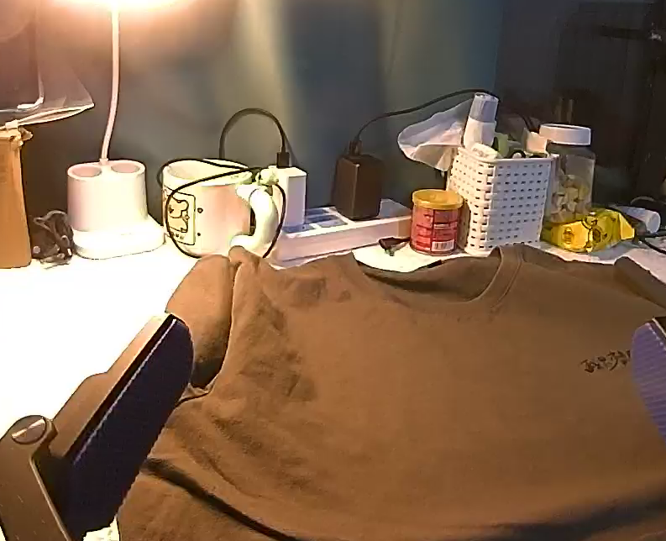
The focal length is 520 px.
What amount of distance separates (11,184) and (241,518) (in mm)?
361

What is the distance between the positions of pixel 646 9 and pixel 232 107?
0.667 meters

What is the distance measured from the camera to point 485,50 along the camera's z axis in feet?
1.709

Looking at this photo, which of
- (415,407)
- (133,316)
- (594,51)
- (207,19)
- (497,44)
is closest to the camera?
(415,407)

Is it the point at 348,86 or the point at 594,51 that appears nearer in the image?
the point at 348,86

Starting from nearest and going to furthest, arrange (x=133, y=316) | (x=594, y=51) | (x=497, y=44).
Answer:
(x=133, y=316) < (x=497, y=44) < (x=594, y=51)

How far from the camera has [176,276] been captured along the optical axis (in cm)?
48.4

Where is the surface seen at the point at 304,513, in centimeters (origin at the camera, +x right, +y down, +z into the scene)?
(-1.8, 12.4, 24.3)

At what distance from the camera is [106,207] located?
20.49 inches

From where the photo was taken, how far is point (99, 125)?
0.512 metres

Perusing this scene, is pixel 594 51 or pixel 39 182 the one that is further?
pixel 594 51

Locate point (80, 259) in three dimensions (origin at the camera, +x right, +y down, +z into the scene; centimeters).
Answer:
(-26.0, -0.1, 48.7)

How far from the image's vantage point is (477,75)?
1.762 ft

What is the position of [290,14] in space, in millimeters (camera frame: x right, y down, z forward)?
(-49, -250, 469)

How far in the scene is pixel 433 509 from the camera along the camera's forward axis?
250mm

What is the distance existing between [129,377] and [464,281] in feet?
1.355

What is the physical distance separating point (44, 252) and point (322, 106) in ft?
1.101

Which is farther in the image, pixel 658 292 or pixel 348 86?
pixel 348 86

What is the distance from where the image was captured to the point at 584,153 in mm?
553

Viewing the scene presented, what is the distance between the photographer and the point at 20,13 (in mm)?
393

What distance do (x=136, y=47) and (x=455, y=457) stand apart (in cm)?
46.5

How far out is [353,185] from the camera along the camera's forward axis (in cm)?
56.4

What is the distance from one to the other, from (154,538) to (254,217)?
367 mm
